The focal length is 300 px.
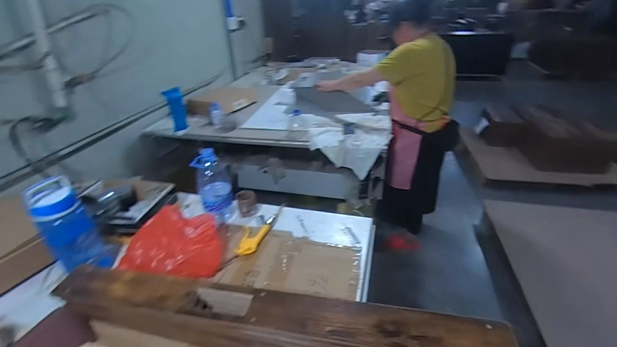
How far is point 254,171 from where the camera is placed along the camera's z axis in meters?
2.074

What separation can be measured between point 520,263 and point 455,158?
3.192 feet

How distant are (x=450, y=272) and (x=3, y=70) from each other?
2304mm

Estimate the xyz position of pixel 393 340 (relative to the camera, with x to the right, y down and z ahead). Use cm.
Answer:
(14.6, 28.7, 51.5)

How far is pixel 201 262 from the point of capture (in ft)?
2.559

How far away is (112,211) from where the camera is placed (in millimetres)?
1002

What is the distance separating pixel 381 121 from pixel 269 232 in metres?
0.969

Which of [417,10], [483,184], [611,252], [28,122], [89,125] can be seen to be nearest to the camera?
[28,122]

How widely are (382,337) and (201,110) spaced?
1.801 m

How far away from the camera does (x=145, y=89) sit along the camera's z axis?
62.60 inches

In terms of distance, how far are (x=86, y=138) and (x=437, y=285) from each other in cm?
196.4

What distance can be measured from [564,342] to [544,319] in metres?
0.137

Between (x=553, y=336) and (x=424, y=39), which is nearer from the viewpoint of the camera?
(x=424, y=39)

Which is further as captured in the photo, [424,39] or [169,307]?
[424,39]

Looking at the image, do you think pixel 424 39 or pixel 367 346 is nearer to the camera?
pixel 367 346

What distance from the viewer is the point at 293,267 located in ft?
2.628

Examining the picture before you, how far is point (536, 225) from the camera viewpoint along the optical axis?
6.814ft

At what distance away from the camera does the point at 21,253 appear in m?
0.791

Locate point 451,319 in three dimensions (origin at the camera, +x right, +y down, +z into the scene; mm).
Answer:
(258, 264, 540)

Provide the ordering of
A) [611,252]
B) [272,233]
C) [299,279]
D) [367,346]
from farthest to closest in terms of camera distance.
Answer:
1. [611,252]
2. [272,233]
3. [299,279]
4. [367,346]

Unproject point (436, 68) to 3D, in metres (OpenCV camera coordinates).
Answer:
(0.584, -0.478, 1.362)

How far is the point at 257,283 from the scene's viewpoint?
763mm

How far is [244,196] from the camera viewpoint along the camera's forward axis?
994mm
